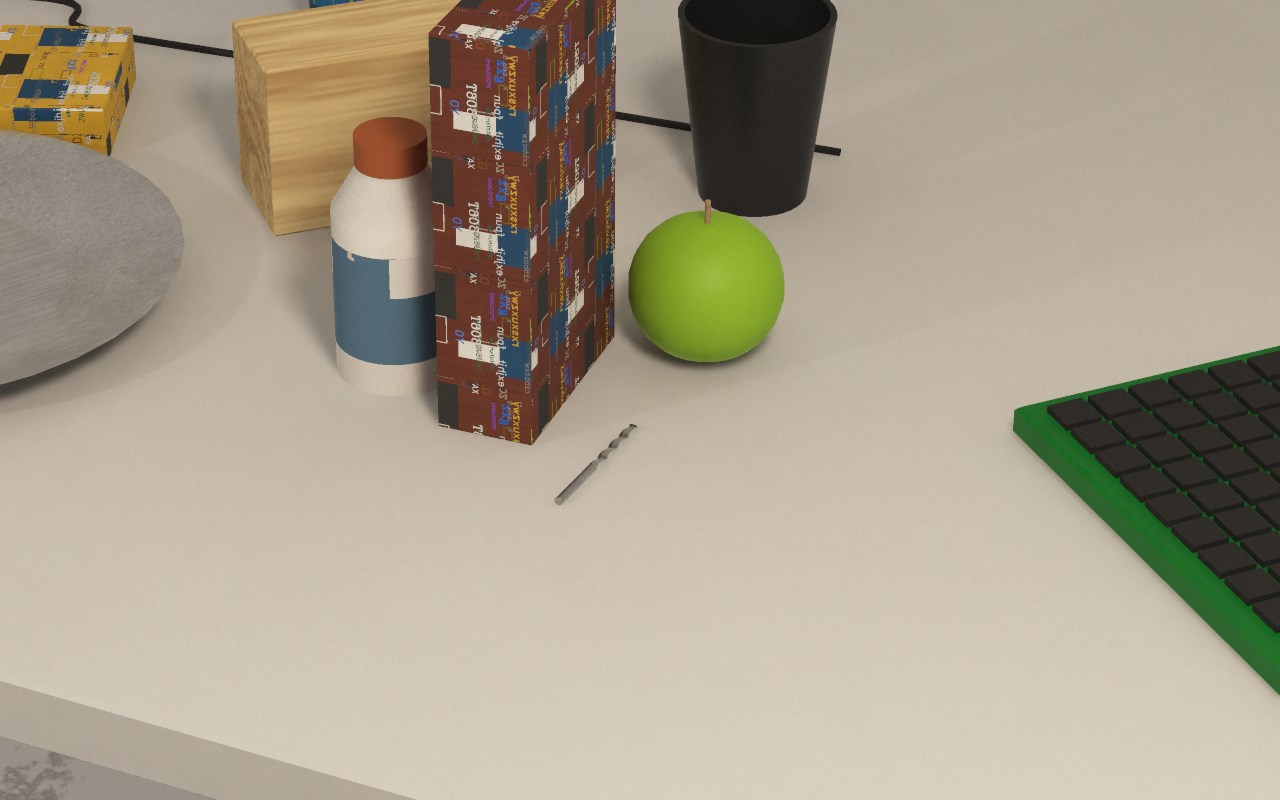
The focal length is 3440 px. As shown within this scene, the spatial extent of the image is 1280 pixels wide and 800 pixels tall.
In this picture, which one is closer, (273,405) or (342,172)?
(273,405)

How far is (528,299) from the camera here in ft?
4.450

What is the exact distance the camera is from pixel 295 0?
1752 millimetres

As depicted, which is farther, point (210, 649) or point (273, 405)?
point (273, 405)

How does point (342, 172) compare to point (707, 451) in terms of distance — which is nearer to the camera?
point (707, 451)

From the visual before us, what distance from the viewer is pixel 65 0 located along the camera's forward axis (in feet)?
5.715

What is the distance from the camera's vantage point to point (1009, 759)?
47.97 inches

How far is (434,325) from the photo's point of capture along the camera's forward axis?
1.414 m

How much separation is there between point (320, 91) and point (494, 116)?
0.210 meters

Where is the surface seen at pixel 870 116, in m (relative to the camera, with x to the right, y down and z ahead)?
(0.110, -0.136, 1.646)

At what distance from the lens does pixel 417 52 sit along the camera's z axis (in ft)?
4.980

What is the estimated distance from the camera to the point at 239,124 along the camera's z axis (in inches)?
61.61

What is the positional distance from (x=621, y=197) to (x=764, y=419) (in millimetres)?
201

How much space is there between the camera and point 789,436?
1.400 metres

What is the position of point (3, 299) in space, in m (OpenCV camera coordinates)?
(-0.274, -0.043, 1.482)

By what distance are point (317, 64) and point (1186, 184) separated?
40.6 cm

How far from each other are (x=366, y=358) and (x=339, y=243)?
0.051m

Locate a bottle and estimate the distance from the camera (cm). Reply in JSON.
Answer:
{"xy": [385, 262], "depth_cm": 139.1}
